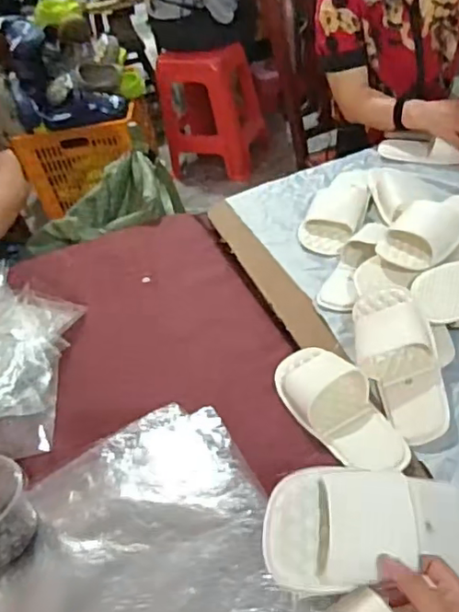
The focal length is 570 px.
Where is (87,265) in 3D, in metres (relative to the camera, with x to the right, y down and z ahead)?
(-0.237, -0.065, 1.066)

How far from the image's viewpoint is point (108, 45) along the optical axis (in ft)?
7.086

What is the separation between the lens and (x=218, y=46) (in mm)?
2191

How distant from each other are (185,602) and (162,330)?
430 millimetres

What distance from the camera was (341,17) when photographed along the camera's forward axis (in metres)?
1.177

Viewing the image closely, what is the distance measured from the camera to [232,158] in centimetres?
237.7

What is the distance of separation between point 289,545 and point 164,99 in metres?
2.158

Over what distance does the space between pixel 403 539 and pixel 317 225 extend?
25.10 inches

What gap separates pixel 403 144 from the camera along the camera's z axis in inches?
44.11

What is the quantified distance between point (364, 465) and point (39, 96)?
1900mm

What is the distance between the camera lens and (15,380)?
82.1 centimetres

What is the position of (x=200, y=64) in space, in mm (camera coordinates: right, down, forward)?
(-89, -882, 2251)

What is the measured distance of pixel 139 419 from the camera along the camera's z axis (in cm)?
75.5

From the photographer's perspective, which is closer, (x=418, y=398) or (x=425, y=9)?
(x=418, y=398)

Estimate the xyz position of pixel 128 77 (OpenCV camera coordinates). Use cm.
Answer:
(-34.3, -81.5, 224.3)

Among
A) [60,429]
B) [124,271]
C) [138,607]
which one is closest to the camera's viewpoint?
[138,607]

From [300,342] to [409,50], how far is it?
764mm

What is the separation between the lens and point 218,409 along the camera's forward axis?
755 millimetres

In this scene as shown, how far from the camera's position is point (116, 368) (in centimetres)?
85.5

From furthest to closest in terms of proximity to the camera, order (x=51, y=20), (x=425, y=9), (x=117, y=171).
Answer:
(x=51, y=20)
(x=117, y=171)
(x=425, y=9)

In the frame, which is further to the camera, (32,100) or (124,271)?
(32,100)

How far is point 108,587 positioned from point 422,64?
1160mm

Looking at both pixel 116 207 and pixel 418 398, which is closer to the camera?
pixel 418 398
